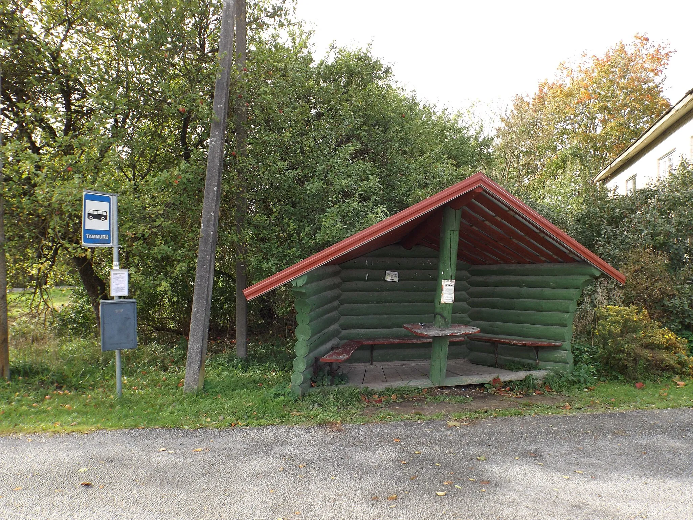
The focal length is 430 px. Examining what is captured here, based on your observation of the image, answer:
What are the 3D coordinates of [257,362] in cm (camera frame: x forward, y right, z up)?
(852, -176, -203)

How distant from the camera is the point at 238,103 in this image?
7.95 m

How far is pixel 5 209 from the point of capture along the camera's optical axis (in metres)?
7.14

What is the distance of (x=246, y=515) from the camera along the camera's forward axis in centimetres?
327

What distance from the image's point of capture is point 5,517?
3.19 m

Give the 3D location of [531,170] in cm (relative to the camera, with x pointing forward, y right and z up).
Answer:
(2866, 1230, 595)

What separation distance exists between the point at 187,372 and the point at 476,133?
22361 millimetres

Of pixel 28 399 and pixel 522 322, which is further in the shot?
pixel 522 322

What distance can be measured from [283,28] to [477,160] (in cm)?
1437

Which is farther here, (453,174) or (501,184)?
(501,184)

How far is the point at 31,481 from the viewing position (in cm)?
372

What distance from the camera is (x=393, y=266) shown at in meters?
8.11

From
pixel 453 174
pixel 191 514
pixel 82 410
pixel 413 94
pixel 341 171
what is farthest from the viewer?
pixel 413 94

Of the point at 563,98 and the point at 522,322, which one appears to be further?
the point at 563,98

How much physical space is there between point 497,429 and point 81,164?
717 cm

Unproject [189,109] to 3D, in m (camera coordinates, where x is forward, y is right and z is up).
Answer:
(7.64, -2.78, 2.67)

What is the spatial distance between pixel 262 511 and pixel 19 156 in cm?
612

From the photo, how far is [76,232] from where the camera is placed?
25.5 feet

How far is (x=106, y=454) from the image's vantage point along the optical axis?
4.29 metres

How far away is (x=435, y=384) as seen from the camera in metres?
6.42

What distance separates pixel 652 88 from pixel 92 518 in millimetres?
29763

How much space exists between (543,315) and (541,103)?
25.6 m

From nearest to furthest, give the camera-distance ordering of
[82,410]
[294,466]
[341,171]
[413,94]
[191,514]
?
1. [191,514]
2. [294,466]
3. [82,410]
4. [341,171]
5. [413,94]
